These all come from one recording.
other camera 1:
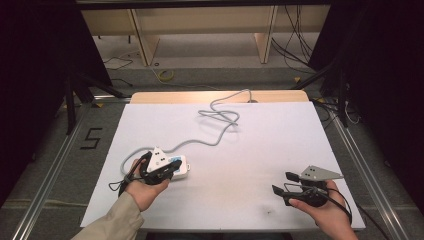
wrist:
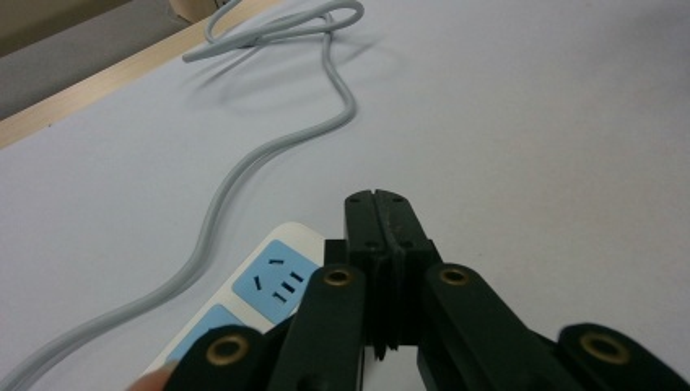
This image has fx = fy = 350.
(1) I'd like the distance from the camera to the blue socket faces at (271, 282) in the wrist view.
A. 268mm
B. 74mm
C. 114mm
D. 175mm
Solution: D
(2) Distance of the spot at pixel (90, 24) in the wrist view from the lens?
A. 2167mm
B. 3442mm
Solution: A
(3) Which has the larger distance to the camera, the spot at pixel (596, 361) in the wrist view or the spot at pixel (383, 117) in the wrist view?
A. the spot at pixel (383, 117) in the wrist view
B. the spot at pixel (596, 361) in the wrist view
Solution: A
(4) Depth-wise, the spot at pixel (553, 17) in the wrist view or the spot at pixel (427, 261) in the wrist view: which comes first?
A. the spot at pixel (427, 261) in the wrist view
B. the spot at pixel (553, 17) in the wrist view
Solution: A
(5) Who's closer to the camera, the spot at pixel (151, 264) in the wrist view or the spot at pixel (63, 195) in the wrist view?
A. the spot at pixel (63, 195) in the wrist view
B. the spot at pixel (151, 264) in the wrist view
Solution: B
